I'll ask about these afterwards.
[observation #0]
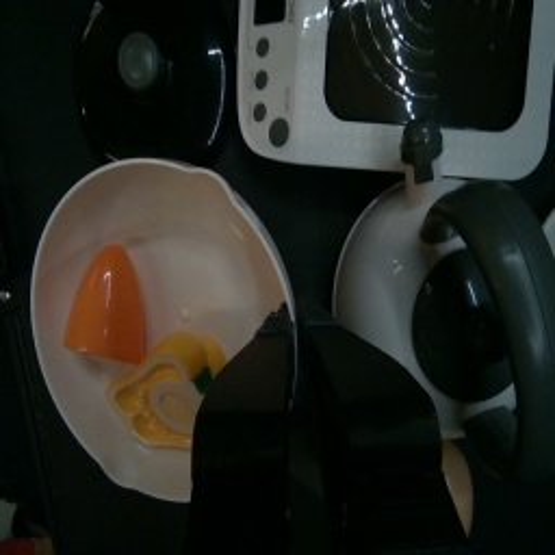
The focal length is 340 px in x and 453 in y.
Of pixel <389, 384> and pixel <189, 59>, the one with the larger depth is pixel <189, 59>.
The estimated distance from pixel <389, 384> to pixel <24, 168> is 27.2 cm.
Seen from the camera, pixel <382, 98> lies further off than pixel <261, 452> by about 12.9 cm.
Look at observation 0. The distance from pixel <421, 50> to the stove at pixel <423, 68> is 0.8 cm.
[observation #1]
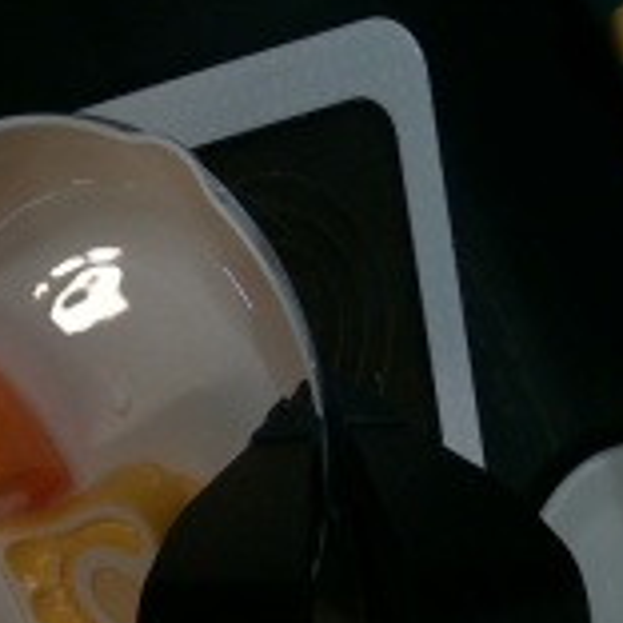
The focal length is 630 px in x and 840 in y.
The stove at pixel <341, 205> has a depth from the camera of 23.8 cm.
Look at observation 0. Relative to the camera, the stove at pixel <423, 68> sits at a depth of 19.7 cm.
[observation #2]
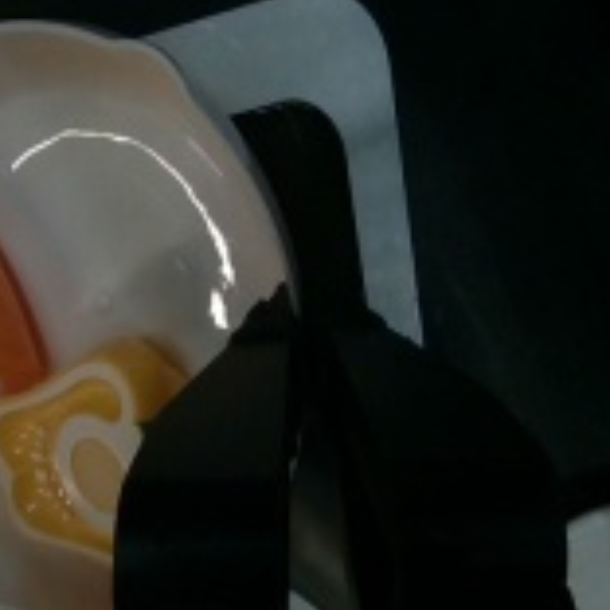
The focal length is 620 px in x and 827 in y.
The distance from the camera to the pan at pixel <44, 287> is 14.7 cm.
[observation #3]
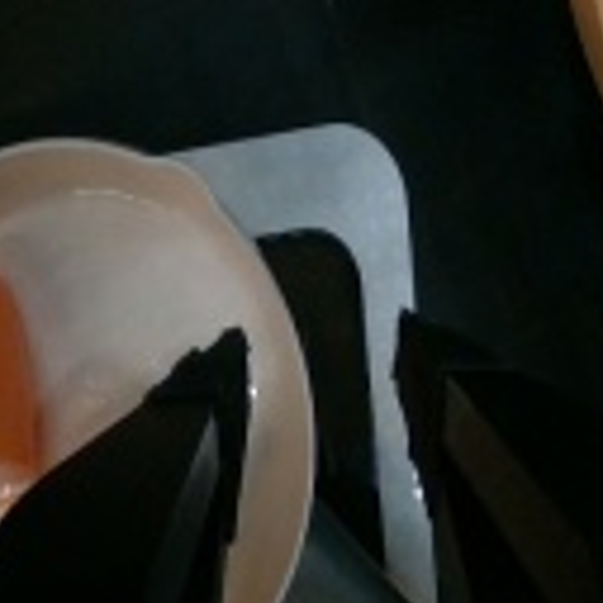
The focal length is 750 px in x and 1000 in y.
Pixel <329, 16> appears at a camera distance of 22.5 cm.
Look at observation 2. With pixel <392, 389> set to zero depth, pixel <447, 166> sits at 9.9 cm.
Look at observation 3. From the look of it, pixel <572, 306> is 24.1 cm from the camera.
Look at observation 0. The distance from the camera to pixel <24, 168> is 23.9 cm.
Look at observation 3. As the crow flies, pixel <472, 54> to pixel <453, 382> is 13.7 cm.
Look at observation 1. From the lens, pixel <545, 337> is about 26.8 cm away.
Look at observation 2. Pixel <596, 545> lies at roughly 22.5 cm from the camera.
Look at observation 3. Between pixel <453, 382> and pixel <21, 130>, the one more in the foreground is pixel <453, 382>.
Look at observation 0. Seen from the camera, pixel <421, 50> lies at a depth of 19.7 cm.
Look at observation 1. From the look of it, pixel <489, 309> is 26.8 cm from the camera.
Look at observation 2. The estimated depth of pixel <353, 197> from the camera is 16.4 cm.
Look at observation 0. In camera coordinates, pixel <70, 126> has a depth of 23.6 cm.
